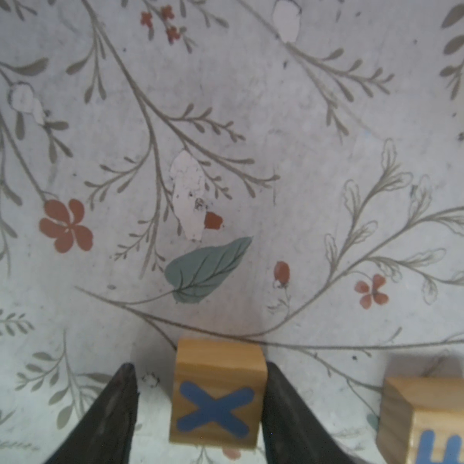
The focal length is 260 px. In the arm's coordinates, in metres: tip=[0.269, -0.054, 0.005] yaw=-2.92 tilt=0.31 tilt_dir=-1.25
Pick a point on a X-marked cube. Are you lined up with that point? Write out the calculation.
X-marked cube: pixel (220, 374)
Going straight down, the gripper lands at: (198, 379)
Offset right in the picture ≈ 0.007 m
Offset up in the picture ≈ 0.010 m
Picture right, in the arm's axes = (cos(yaw), sin(yaw)) = (cos(-2.92), sin(-2.92)) = (-0.976, -0.220)
Picture up, in the arm's axes = (-sin(yaw), cos(yaw)) = (0.220, -0.976)
Move = offset right × picture right + offset up × picture up = 0.007 × (-0.976, -0.220) + 0.010 × (0.220, -0.976) = (-0.005, -0.011) m
New position = tip + move = (0.269, -0.054) + (-0.005, -0.011) = (0.264, -0.065) m
Distance to move = √((-0.005)² + (-0.011)²) = 0.012 m
Lined up (within 0.02 m)? 0.012 < 0.02, so yes
